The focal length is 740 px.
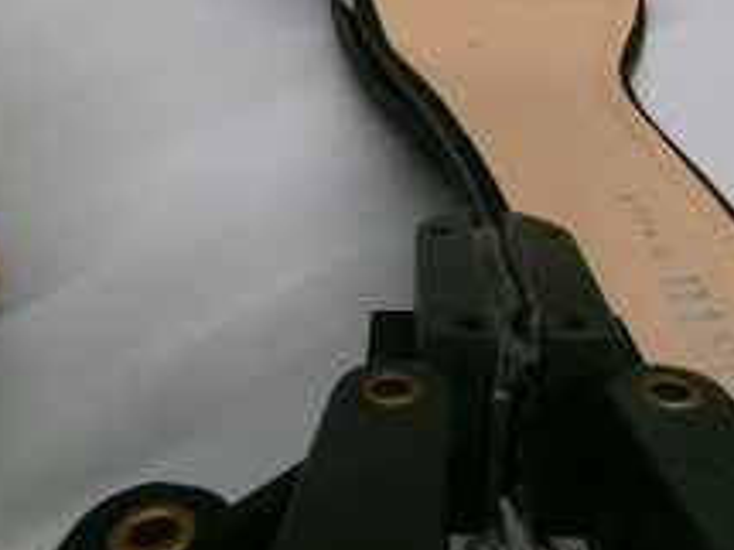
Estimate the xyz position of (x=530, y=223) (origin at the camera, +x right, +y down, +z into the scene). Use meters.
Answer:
(0.024, -0.007, 0.106)

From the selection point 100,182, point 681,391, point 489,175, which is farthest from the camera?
point 100,182

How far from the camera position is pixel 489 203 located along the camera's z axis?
0.426ft

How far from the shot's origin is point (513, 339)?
86 millimetres

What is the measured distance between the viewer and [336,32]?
187mm

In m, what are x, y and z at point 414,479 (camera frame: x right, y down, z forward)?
(0.004, 0.017, 0.062)

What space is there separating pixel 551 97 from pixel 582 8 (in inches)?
1.43

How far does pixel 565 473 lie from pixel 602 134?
0.092 meters

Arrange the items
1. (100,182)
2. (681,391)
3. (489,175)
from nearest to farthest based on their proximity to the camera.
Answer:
(681,391) < (489,175) < (100,182)

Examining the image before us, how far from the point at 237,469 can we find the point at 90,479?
0.025 m

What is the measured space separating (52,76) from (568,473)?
14.4 cm

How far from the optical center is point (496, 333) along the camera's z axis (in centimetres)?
8.2

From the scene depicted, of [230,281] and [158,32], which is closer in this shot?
[230,281]

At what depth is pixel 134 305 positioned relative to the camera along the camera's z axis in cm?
15.0

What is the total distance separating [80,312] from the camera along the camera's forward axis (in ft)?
0.485

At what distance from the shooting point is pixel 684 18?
0.693 feet

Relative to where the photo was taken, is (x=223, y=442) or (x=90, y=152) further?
(x=90, y=152)

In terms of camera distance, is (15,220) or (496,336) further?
(15,220)

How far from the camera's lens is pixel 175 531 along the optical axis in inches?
2.46

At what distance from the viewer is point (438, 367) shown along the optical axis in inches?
3.20

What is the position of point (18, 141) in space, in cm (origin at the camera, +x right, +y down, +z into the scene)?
(-7.3, -2.8, 16.1)

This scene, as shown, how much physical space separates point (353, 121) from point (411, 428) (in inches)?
4.71

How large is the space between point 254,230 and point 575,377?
0.316 ft
